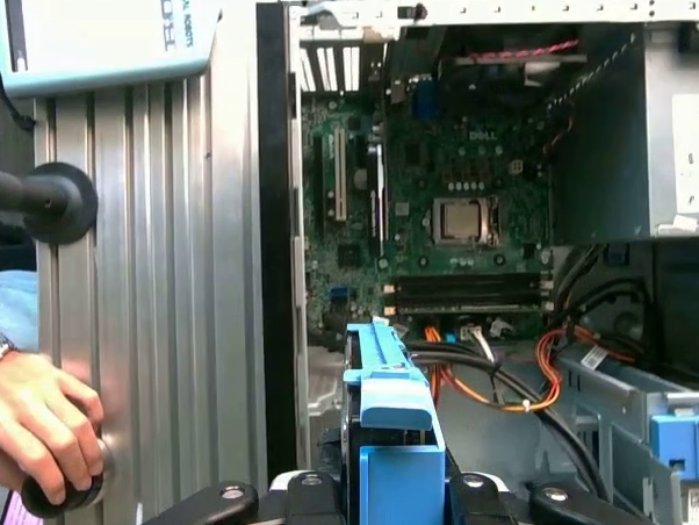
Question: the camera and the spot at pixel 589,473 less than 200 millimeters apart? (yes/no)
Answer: no

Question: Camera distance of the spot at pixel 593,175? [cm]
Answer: It's about 38 centimeters away.

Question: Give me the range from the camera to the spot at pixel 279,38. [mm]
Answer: Around 292 millimeters.

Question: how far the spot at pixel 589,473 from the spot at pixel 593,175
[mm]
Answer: 233 millimeters

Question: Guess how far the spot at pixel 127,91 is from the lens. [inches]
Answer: The spot at pixel 127,91 sits about 18 inches away.

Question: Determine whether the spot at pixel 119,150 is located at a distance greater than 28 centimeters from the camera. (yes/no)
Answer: yes

